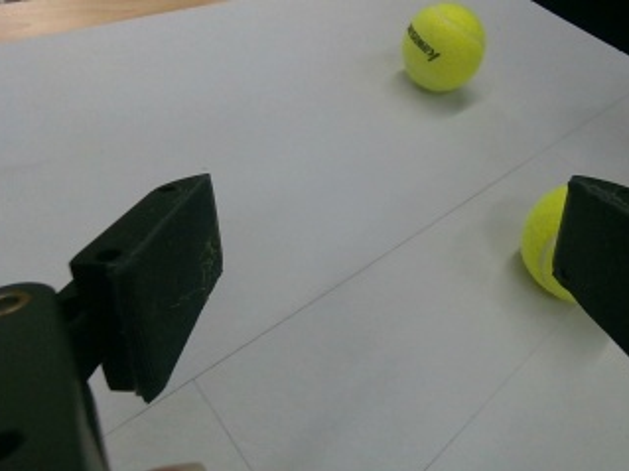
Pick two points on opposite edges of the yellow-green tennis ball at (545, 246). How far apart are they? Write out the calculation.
True span ≈ 5.1 cm
Edges: (542, 197), (549, 289)
Span in the image = √((549 - 542)² + (289 - 197)²) = 92 px
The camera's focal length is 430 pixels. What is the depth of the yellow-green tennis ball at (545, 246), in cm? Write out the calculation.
Distance = focal length · true span / span in the image = 430 · 5.1 / 92 = 23.8 cm
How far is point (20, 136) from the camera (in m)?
0.26
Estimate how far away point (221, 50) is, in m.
0.35
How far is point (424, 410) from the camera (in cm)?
19.5
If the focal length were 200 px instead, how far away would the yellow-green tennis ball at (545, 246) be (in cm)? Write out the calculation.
Distance = focal length · true span / span in the image = 200 · 5.1 / 92 = 11.1 cm
